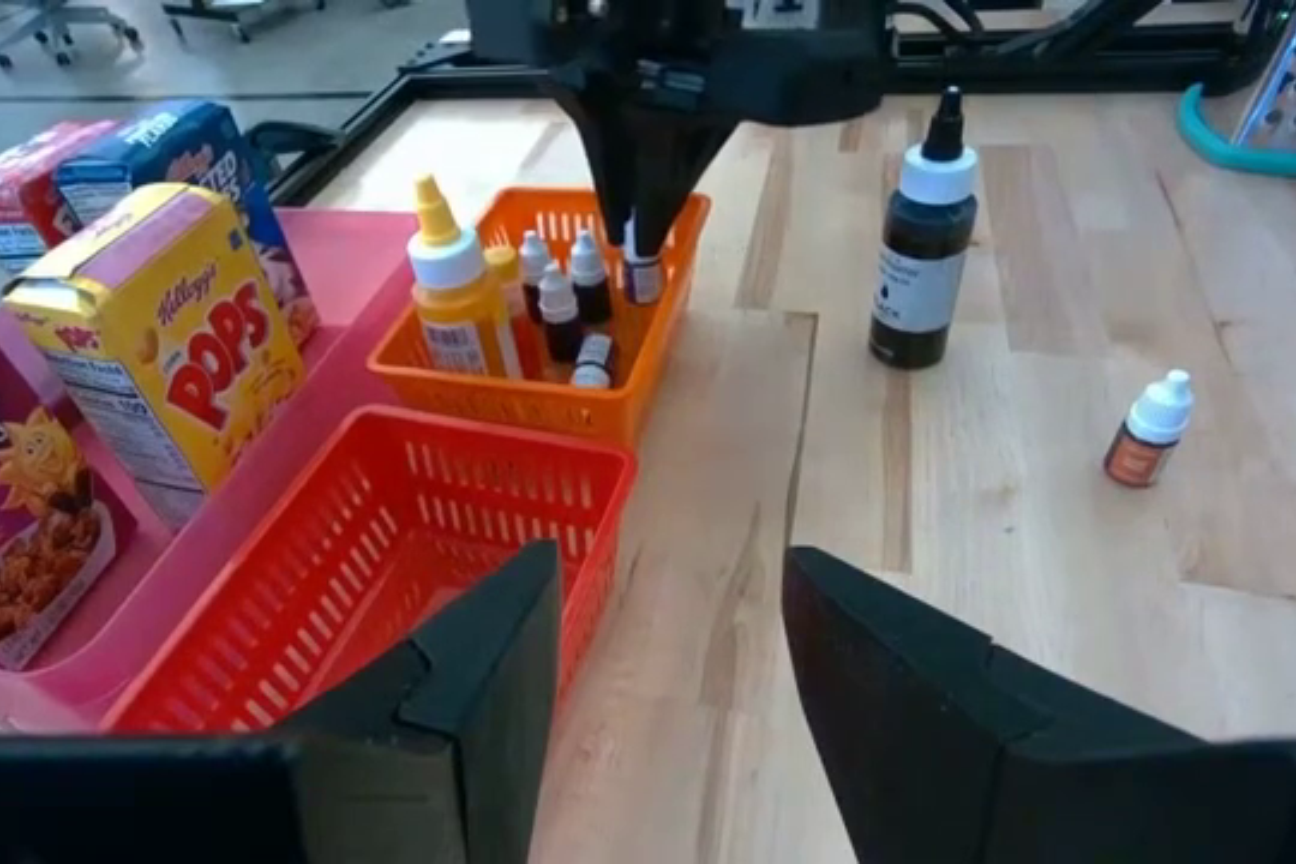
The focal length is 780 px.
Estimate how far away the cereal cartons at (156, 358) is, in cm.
28.0
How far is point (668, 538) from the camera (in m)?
0.305
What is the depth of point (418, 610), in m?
0.293
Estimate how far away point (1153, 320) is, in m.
0.362
